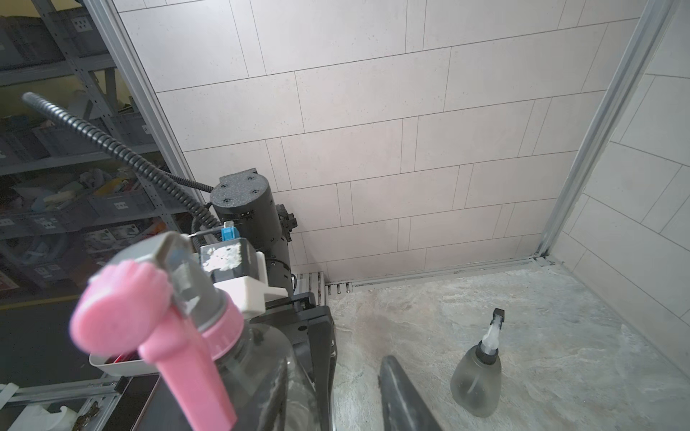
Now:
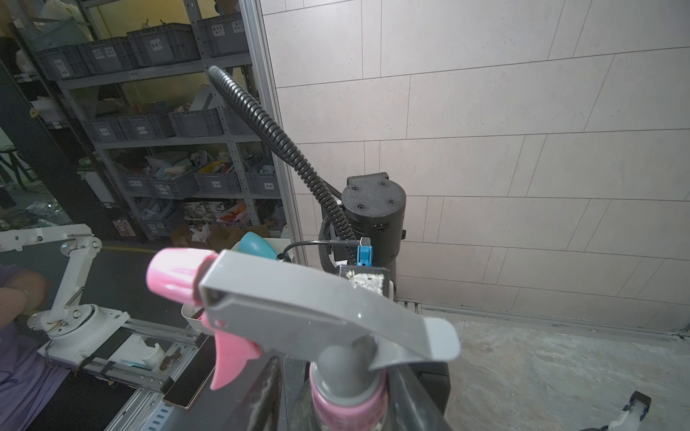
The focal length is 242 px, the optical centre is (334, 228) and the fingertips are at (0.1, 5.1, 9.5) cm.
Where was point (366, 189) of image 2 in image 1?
[234, 184]
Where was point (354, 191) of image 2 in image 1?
[223, 188]
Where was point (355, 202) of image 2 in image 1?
[222, 197]
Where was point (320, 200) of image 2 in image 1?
[179, 200]
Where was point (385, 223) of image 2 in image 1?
[250, 210]
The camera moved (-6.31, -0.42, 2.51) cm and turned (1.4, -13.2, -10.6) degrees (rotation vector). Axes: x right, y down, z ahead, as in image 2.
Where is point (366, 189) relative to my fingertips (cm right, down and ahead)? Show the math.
Same point in image 1: (234, 184)
Lens distortion: small
Without the rotation = (234, 184) rotated by (-1.4, 13.2, 10.6) degrees = (303, 181)
Disparity in x = 303 - 366 = -63 px
Pixels from centre = 303 - 334 = -31 px
Depth = (focal length * move right - pixels from centre * move ahead) / disparity = (242 * (-6.31) - (-31) * 2.51) / (-63) = (-1527.02 - (-77.81)) / (-63) = -1449.21 / (-63) = 23.0 cm
Right of the camera ~ 3.0 cm
Down from the camera ~ -3.5 cm
From the fingertips = (right, down, depth) - fingertips = (3.0, -3.5, 23.0) - (0.1, 5.1, 9.5) = (2.9, -8.6, 13.5) cm
Would closing now pinch that exact spot? no
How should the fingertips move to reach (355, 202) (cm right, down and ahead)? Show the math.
Same point in image 1: (222, 197)
Lens distortion: small
Without the rotation = (222, 197) rotated by (-1.4, 13.2, 10.6) degrees = (290, 191)
Disparity in x = 290 - 355 = -65 px
Pixels from centre = 290 - 334 = -44 px
Depth = (focal length * move right - pixels from centre * move ahead) / disparity = (242 * (-6.31) - (-44) * 2.51) / (-65) = (-1527.02 - (-110.44)) / (-65) = -1416.58 / (-65) = 21.8 cm
Right of the camera = (x - centre x) * depth / focal length = (355 - 334) * 21.8 / 242 = 1.9 cm
Down from the camera = (y - centre y) * depth / focal length = (202 - 228) * 21.8 / 242 = -2.3 cm
From the fingertips = (right, down, depth) - fingertips = (1.9, -2.3, 21.8) - (0.1, 5.1, 9.5) = (1.8, -7.4, 12.3) cm
Would closing now pinch that exact spot? no
